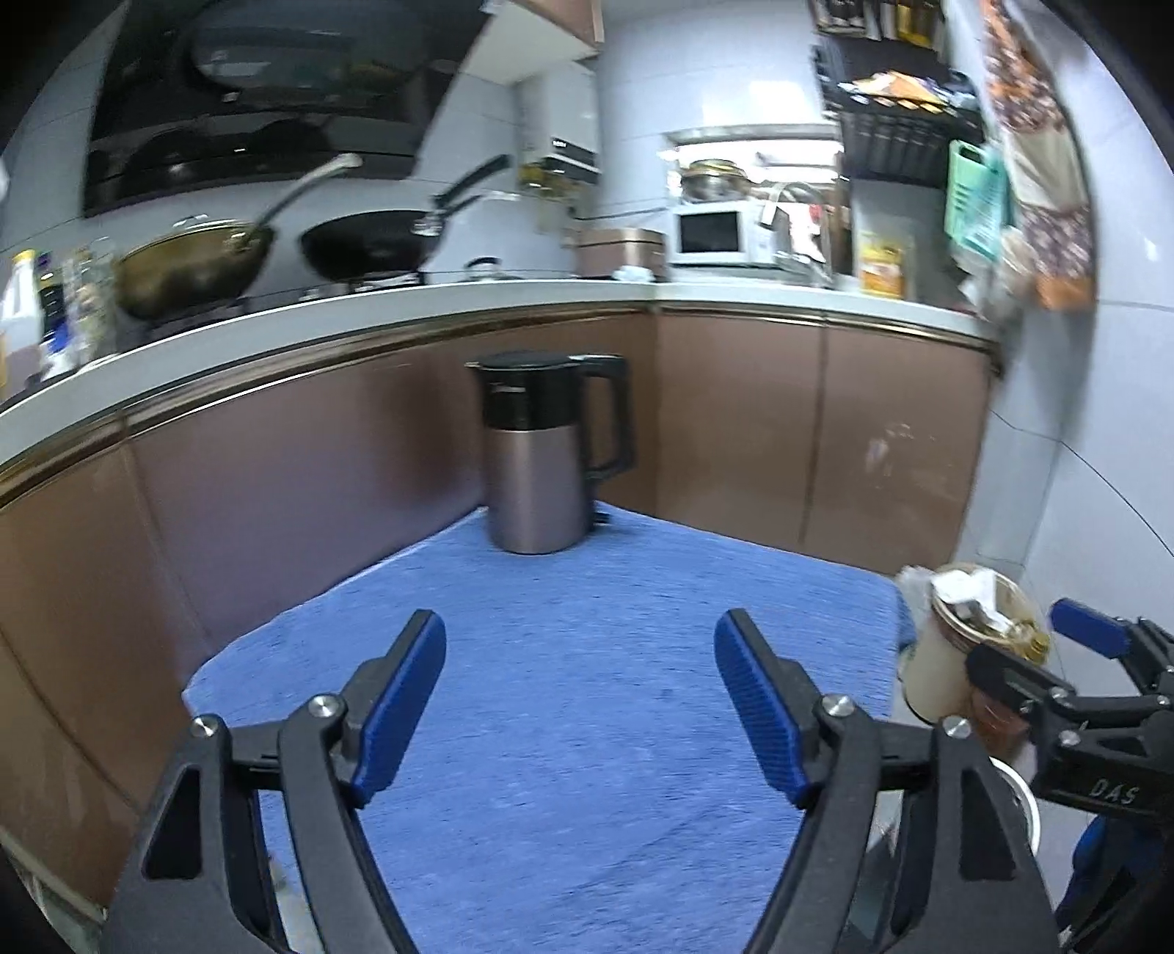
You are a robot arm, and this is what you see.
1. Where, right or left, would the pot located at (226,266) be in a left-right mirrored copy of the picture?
right
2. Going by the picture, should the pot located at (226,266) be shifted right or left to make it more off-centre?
left
